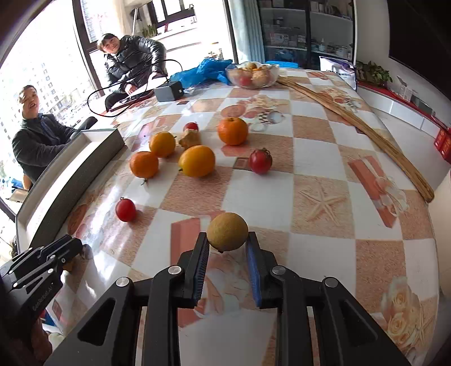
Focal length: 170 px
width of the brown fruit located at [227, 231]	2.6 cm
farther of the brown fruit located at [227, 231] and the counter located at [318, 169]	the counter
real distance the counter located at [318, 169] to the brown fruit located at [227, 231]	12.6 cm
